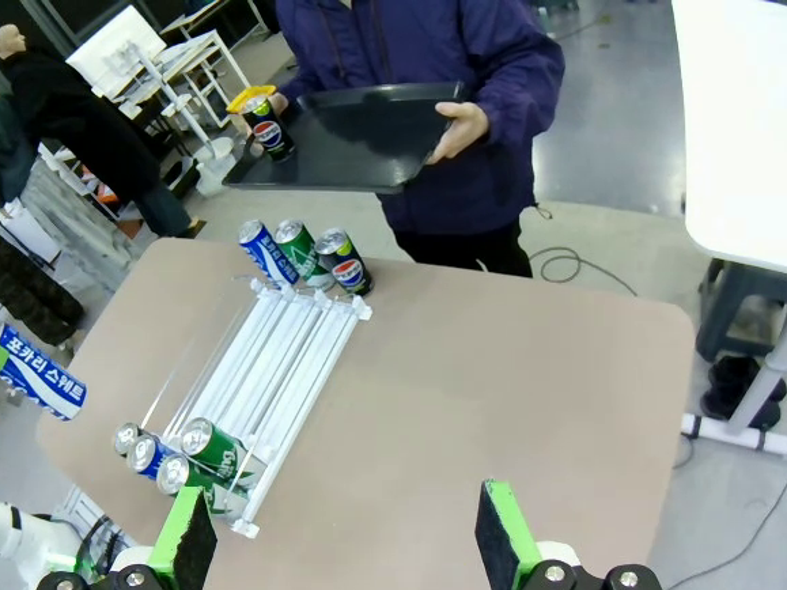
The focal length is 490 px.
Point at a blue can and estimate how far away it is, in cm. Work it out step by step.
Location: (256, 238)
Opposite edges: (244, 223), (286, 282)
Span in the image = sqrt((286 - 244)^2 + (282 - 223)^2) = 72 px
Real span ≈ 12.5 cm
Depth = focal length * real span / span in the image = 490 * 12.5 / 72 = 85.1 cm
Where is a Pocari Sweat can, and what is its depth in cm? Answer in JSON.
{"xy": [11, 356], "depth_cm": 41.6}
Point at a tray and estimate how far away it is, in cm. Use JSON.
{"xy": [364, 139], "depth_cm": 65.6}
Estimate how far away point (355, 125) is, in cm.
68.9
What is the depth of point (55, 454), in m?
0.904
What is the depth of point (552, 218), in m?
1.876
